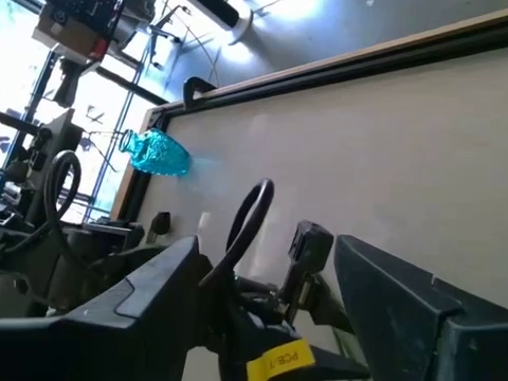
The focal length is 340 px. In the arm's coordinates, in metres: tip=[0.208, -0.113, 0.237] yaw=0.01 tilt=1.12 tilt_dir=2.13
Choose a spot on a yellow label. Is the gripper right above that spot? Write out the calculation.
Yellow label: at (277, 361)
Where the gripper would land: (498, 325)
Gap right in the picture ≈ -0.088 m
Gap up in the picture ≈ -0.025 m
Picture right, in the arm's axes = (cos(yaw), sin(yaw)) = (cos(0.01), sin(0.01)) = (1.000, 0.010)
Picture up, in the arm's axes = (-sin(yaw), cos(yaw)) = (-0.010, 1.000)
Move = gap right × picture right + gap up × picture up = -0.088 × (1.000, 0.010) + (-0.025) × (-0.010, 1.000) = (-0.088, -0.026) m
Goal = tip + move = (0.208, -0.113) + (-0.088, -0.026) = (0.120, -0.139) m
Distance to move = √((-0.088)² + (-0.026)²) = 0.092 m
Lined up (within 0.02 m)? 0.092 ≥ 0.02, so no
